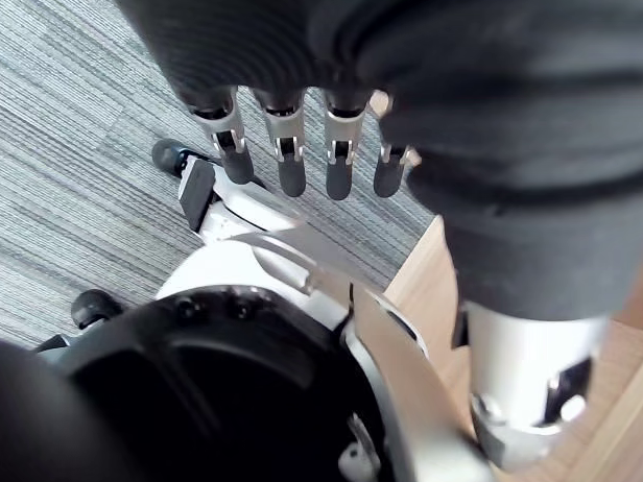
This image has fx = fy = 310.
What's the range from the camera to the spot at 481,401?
2.7 in
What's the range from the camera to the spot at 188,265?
4.1 in
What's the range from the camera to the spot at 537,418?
2.4 in
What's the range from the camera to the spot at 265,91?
3.3 in
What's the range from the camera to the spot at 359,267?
26.5 in
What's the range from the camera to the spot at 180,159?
20.6 in
